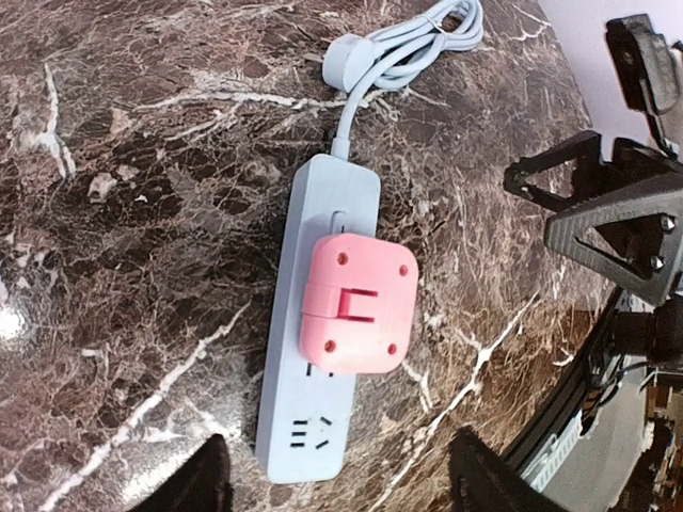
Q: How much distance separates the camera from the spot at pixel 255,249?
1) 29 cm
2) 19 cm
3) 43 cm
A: 2
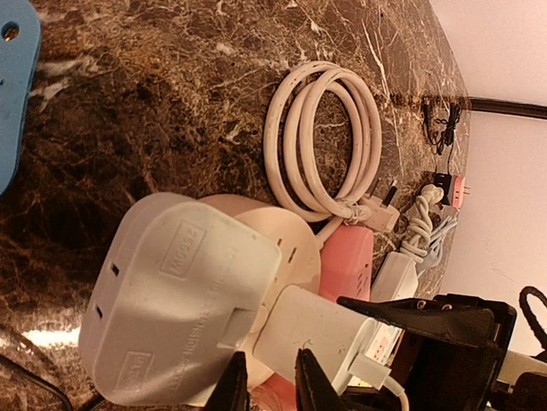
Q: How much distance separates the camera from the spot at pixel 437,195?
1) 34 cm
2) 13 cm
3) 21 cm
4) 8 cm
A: 1
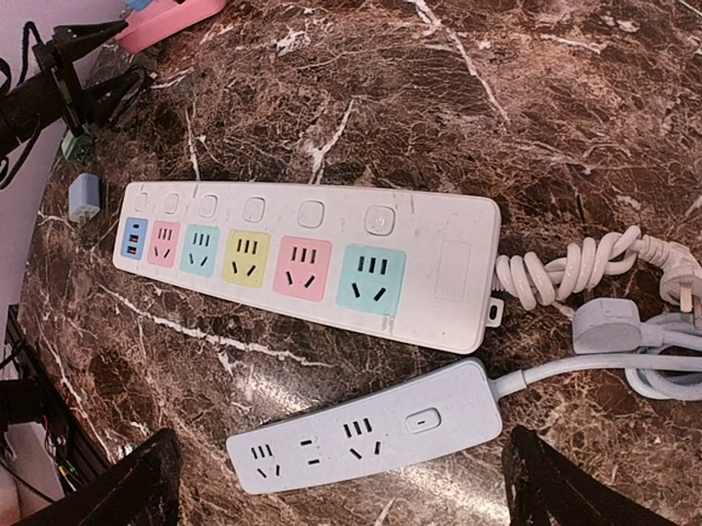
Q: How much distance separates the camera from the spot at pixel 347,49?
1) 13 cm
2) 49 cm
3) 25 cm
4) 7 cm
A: 3
